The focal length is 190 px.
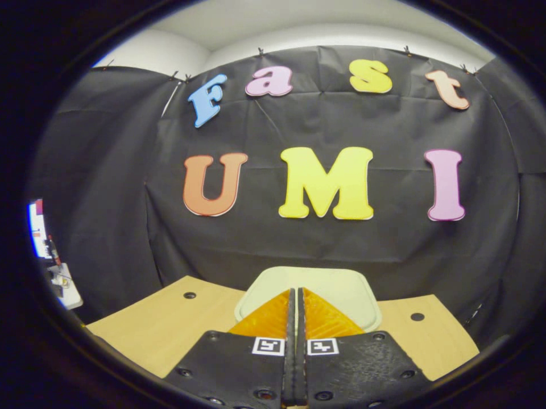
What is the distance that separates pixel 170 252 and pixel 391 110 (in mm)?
1281

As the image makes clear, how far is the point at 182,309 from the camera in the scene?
51.5cm

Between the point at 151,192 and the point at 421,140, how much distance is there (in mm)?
1254

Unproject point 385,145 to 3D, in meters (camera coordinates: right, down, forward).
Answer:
(0.402, -0.252, 0.539)

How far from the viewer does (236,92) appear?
72.6 cm

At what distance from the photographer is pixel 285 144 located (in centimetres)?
67.9

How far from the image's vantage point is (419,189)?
48.1cm

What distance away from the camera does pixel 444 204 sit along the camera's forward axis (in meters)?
0.425

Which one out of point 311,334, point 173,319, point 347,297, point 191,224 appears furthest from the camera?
point 191,224

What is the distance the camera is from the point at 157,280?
803mm

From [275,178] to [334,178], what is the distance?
0.728 feet

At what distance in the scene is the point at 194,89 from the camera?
0.796 metres

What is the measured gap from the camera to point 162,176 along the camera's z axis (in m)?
0.801

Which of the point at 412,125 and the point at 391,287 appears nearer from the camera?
the point at 412,125

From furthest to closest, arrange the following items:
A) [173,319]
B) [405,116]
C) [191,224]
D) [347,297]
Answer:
1. [191,224]
2. [405,116]
3. [173,319]
4. [347,297]

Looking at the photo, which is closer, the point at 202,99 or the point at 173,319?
the point at 173,319

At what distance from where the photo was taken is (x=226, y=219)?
2.391 ft

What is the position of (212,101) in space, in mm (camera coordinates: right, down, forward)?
(-335, -594, 758)

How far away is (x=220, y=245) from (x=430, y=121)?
1049 mm

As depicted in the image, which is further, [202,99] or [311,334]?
[202,99]

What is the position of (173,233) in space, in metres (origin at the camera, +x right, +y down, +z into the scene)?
(-0.498, 0.153, 0.795)

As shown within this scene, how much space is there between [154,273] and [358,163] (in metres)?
1.178

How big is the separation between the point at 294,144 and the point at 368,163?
0.290 metres
